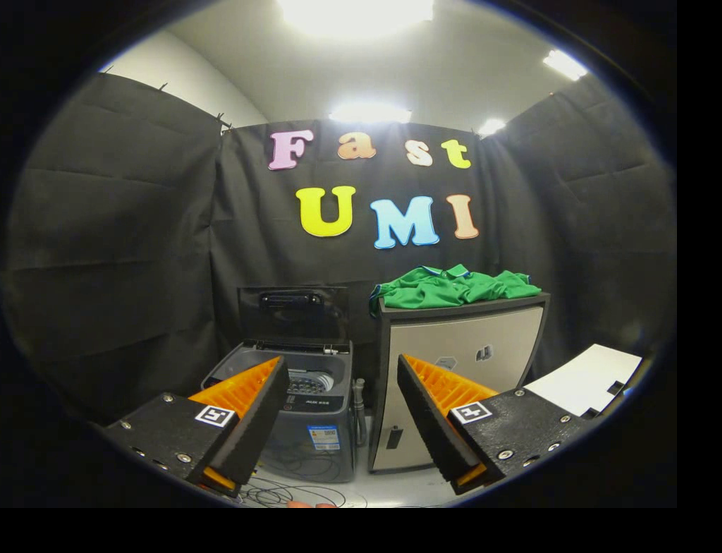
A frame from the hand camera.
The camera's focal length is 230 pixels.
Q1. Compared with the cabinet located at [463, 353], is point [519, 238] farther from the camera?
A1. yep

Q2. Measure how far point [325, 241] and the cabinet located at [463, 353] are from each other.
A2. 95.3 centimeters

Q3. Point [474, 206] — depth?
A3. 120.2 centimeters

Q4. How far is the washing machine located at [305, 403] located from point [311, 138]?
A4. 146.6 centimeters

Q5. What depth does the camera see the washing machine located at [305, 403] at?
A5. 39.2 centimeters

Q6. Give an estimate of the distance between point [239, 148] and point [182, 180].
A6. 45.9 centimeters

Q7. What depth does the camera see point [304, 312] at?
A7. 66.0 centimeters

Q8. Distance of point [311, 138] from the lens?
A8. 125.4 centimeters

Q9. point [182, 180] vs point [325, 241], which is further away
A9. point [325, 241]

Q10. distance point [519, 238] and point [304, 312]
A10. 122.5 centimeters

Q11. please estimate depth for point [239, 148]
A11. 114.0 centimeters

